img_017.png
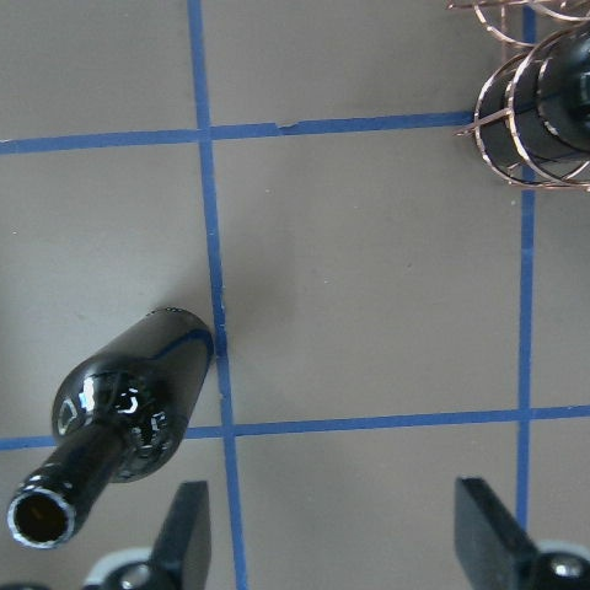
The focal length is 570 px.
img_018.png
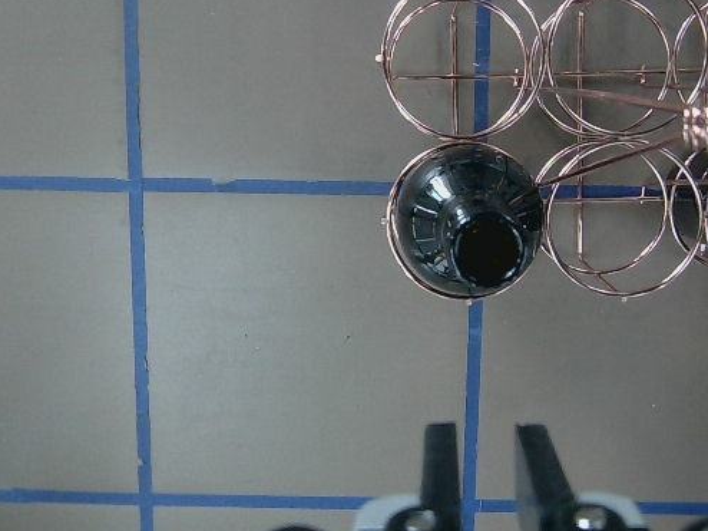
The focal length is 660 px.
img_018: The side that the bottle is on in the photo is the right.
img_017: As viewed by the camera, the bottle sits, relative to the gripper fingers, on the left.
